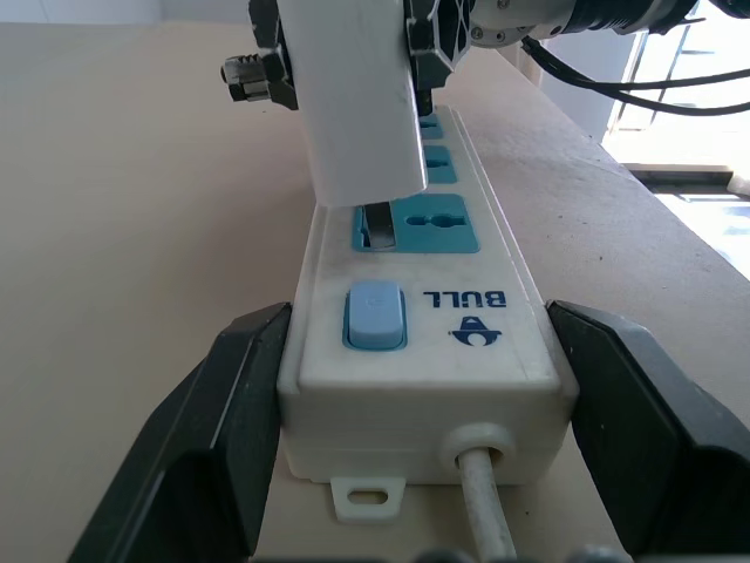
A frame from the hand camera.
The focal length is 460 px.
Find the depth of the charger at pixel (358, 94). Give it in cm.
8.5 centimetres.
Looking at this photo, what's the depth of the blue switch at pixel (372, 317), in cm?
Its depth is about 9.3 centimetres.
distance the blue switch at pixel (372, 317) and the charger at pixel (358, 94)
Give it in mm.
It comes to 42 millimetres.
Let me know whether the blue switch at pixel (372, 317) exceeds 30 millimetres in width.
nope
